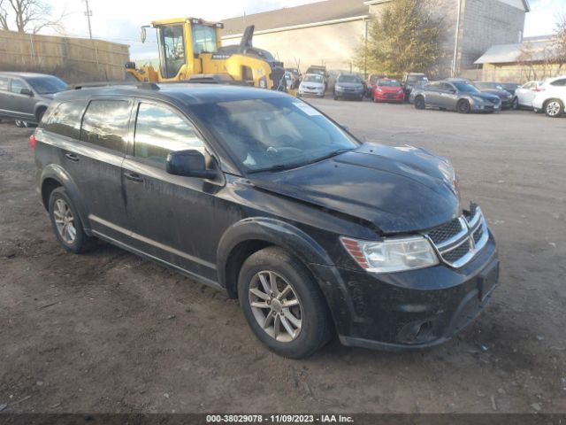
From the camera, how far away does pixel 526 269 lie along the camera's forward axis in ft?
14.7

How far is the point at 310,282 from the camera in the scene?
2.92 meters

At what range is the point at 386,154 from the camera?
390 centimetres

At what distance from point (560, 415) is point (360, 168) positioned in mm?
1961

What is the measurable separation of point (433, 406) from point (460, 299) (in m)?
0.65

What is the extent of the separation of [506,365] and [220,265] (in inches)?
81.4

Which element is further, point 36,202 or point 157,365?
point 36,202

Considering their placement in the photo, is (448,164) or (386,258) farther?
(448,164)

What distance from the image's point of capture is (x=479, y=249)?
126 inches

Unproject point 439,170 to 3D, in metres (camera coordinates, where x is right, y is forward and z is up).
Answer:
(1.26, 3.72, 0.34)

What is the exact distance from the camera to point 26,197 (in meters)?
7.23

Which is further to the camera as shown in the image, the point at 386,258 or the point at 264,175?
the point at 264,175

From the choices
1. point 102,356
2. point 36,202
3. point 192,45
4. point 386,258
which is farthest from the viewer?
point 192,45

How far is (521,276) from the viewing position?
4.34 metres

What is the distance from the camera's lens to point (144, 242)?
4027mm

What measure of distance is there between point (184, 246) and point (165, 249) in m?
0.25

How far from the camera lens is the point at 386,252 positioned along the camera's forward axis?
275cm

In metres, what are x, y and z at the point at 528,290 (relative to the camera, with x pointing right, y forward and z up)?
(2.15, 4.06, -0.69)

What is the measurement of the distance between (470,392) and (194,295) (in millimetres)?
2342

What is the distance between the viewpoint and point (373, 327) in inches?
110

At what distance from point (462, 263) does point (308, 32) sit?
4731 cm

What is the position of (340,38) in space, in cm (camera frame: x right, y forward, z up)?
(541, 4384, 1647)

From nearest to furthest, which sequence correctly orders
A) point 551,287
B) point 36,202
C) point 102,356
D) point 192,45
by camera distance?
point 102,356 < point 551,287 < point 36,202 < point 192,45
